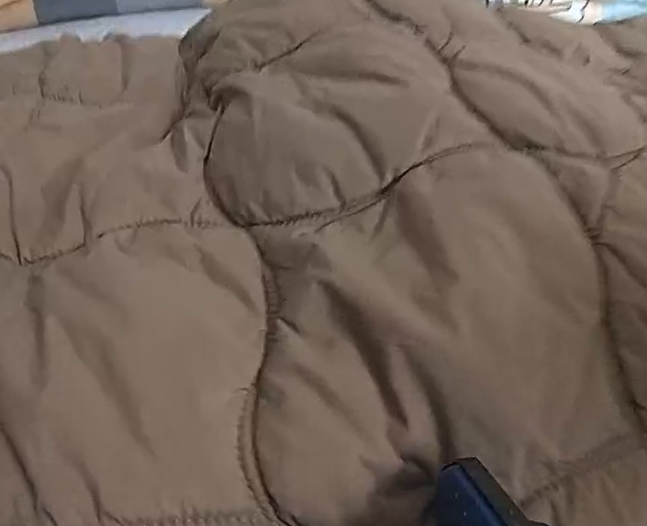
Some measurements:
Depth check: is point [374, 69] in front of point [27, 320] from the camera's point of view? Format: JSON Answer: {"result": false}
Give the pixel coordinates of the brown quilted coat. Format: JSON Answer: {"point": [294, 310]}
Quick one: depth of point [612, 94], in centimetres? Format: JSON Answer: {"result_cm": 22.3}
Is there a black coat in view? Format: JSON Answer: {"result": false}
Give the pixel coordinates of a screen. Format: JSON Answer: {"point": null}
